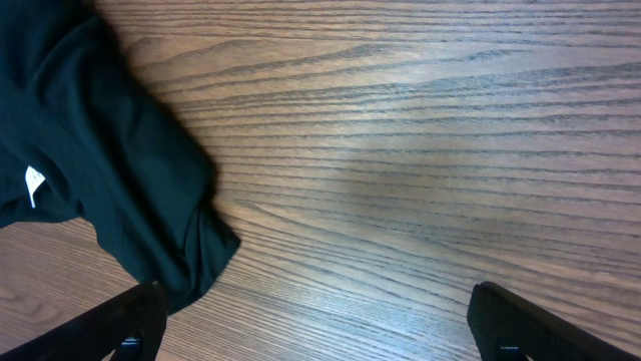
end effector lateral offset to the black garment at column 87, row 130 ... left: 16 centimeters
jaw tips to the black garment at column 87, row 130 forward along the gripper's axis ... 15 centimeters
